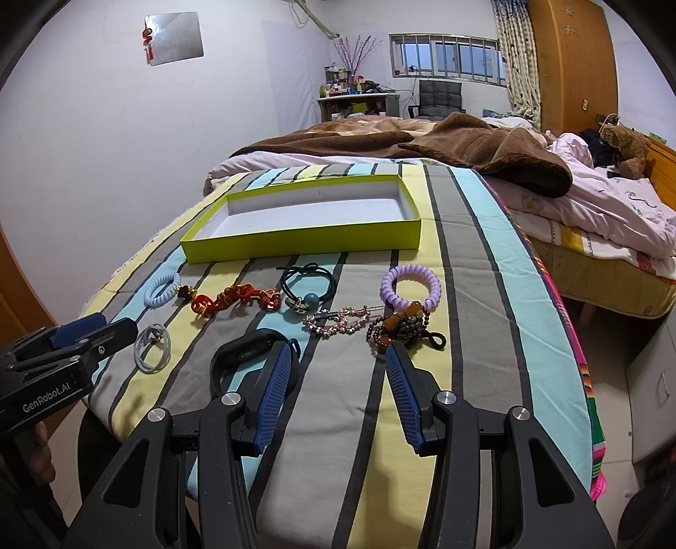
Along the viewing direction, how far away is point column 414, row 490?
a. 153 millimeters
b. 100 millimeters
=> b.
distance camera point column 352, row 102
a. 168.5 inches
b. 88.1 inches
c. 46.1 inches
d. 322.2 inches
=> b.
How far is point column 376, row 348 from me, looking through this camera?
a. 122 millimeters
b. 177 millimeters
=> b.
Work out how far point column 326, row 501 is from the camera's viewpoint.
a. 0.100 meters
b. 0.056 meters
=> a.
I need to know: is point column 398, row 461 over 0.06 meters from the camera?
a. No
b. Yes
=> b.
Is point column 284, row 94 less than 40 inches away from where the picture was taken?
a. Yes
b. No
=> b.
